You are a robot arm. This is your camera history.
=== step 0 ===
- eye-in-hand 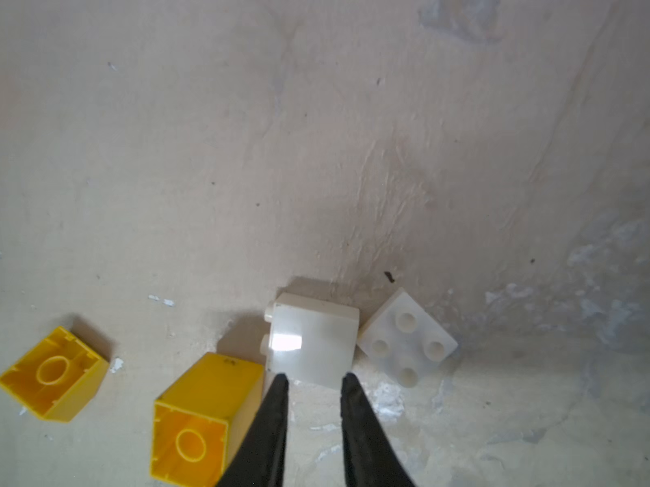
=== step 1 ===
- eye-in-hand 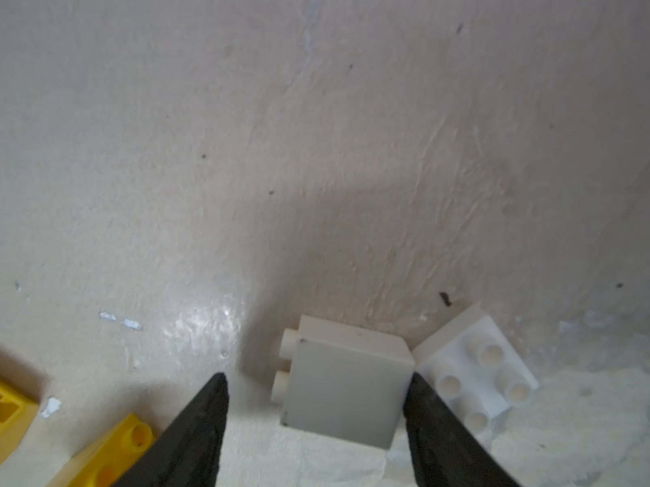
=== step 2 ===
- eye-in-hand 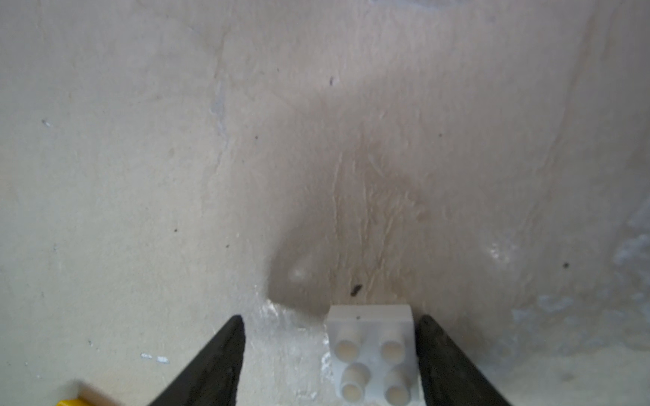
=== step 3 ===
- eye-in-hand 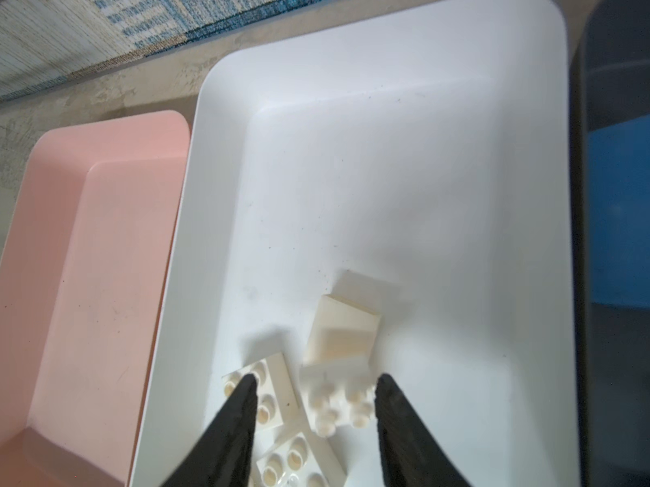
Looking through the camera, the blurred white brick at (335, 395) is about 13.8 centimetres away.
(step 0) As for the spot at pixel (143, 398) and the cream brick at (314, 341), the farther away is the spot at pixel (143, 398).
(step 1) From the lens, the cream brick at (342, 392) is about 8.9 centimetres away.
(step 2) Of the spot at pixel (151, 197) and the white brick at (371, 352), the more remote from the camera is the spot at pixel (151, 197).
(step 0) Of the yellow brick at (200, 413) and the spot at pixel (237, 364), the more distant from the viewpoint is the spot at pixel (237, 364).
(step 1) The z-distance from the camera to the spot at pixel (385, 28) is 8.4 centimetres.
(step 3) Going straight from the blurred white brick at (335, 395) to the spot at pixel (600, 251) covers 12.3 centimetres.
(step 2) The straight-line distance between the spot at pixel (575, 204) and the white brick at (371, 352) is 8.2 centimetres.
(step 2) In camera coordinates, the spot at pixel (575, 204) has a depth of 7.9 centimetres.
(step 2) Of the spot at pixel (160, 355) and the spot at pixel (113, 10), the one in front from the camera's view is the spot at pixel (113, 10).
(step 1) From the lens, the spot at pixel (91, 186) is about 9.2 centimetres away.
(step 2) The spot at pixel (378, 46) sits 8.2 centimetres from the camera.
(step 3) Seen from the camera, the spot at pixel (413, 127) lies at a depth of 16.4 centimetres.
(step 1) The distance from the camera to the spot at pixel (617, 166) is 9.2 centimetres.
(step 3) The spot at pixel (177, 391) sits 16.0 centimetres from the camera.
